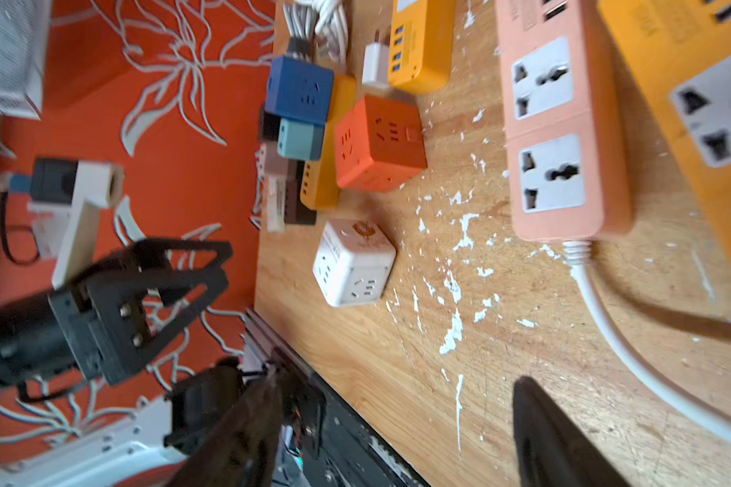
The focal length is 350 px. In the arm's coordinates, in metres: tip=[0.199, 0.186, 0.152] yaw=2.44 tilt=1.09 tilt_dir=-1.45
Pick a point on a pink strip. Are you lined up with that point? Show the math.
Pink strip: at (560, 108)
Spot straight below the gripper: (627, 339)
Gap right in the image ~ -0.006 m
Gap up in the image ~ 0.106 m
Image right, in the arm's axes = (cos(yaw), sin(yaw)) = (cos(2.44), sin(2.44)) = (-0.764, 0.645)
Image up, in the arm's axes = (-sin(yaw), cos(yaw)) = (-0.645, -0.764)
Move = gap right * image right + gap up * image up = -0.006 * (-0.764, 0.645) + 0.106 * (-0.645, -0.764) = (-0.064, -0.085) m
Target = tip + move = (0.199, 0.186) + (-0.064, -0.085) = (0.135, 0.101) m
Length of the move = sqrt((-0.064)**2 + (-0.085)**2) = 0.106 m
Lined up (within 0.02 m)? 0.106 >= 0.02, so no
